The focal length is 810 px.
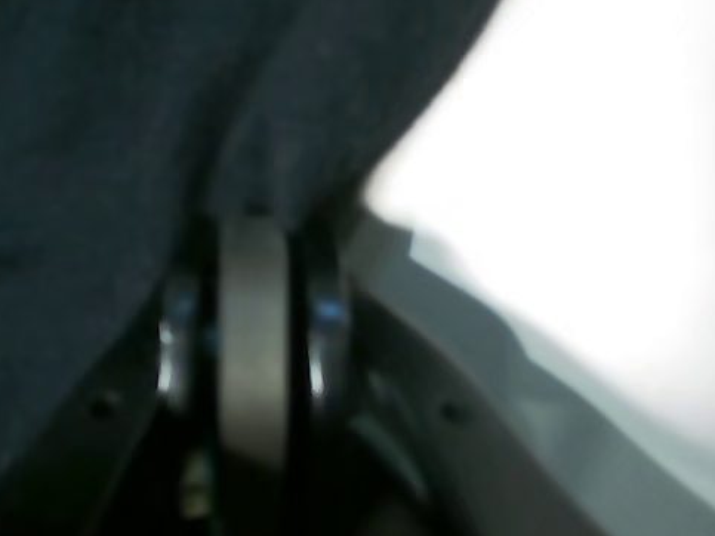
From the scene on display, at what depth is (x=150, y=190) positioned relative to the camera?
5.36 inches

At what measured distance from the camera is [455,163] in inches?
4.53

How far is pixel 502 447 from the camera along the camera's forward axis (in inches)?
3.10

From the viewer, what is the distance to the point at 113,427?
79 millimetres
